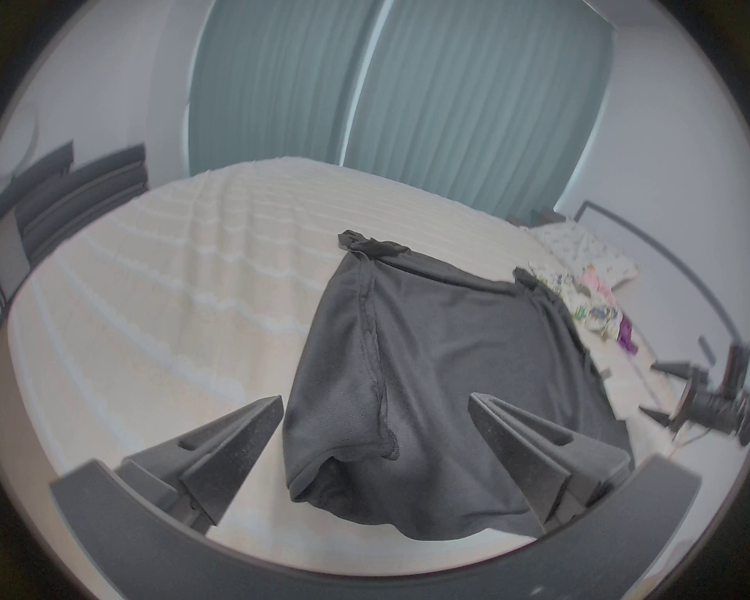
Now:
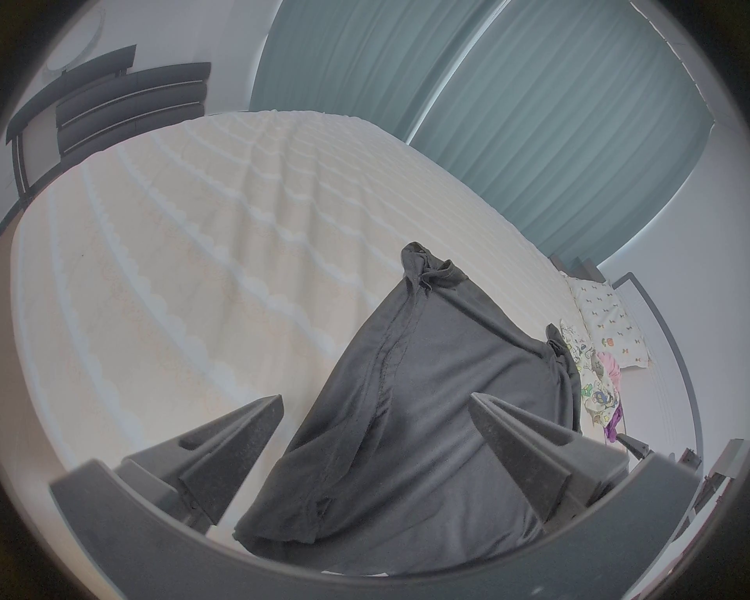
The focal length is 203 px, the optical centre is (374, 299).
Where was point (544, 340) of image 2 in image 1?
[511, 280]
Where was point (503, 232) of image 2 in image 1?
[447, 209]
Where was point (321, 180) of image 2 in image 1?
[255, 212]
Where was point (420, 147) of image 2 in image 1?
[353, 164]
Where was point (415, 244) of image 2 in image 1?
[347, 232]
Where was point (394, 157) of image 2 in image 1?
[324, 178]
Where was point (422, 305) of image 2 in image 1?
[359, 277]
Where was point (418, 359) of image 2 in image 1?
[361, 318]
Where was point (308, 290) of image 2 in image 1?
[250, 289]
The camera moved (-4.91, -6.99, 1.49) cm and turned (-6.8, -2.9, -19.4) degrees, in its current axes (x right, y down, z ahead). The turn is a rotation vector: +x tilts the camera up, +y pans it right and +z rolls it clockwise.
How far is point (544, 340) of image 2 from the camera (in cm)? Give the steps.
Same point in image 1: (511, 280)
Lens distortion: too large to triangulate
Depth by eye: about 38.8 cm
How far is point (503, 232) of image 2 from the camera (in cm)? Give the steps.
Same point in image 1: (447, 209)
Lens distortion: too large to triangulate
Depth by eye: about 75.7 cm
